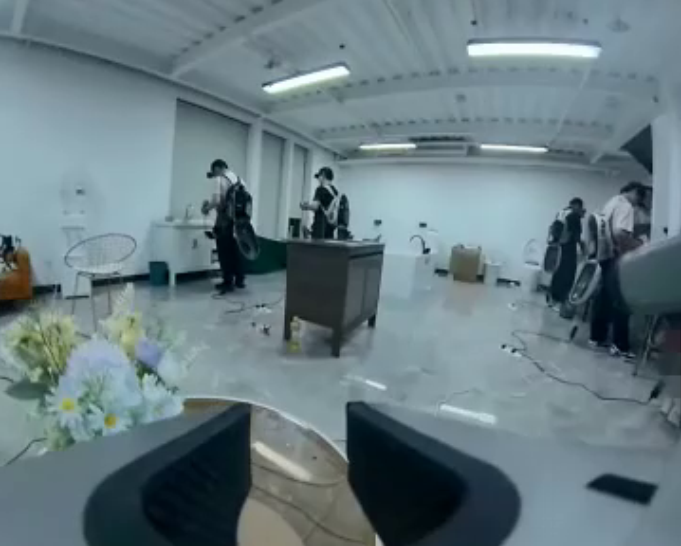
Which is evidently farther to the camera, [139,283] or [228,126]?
[228,126]

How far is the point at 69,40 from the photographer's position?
154.8 cm

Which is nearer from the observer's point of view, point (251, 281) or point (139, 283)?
point (139, 283)

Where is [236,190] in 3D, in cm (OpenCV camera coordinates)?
(-107.9, -87.8, 280.4)

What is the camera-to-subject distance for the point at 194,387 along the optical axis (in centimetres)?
127.2

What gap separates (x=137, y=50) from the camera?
2204 millimetres

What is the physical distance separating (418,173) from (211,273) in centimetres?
465.5

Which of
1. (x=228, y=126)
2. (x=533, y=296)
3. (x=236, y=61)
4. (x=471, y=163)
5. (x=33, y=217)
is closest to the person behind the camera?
(x=33, y=217)

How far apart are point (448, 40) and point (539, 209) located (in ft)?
13.49

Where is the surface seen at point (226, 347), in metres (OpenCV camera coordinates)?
(-0.738, 0.503, 1.754)

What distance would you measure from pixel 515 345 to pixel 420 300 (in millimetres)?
1459

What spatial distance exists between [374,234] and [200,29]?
5.06m

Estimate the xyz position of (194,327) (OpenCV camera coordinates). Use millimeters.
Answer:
(-1112, 427, 1998)

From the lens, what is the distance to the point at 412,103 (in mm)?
4010

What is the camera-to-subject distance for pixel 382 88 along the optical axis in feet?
11.20

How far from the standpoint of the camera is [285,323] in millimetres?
2018

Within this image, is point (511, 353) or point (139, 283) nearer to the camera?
point (511, 353)

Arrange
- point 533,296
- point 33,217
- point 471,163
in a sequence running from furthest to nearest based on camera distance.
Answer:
1. point 471,163
2. point 533,296
3. point 33,217

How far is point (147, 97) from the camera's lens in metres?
2.63

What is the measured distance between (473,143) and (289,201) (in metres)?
3.64

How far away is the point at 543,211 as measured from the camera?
5183 millimetres

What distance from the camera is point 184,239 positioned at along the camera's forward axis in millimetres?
3081

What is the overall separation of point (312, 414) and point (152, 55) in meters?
3.94
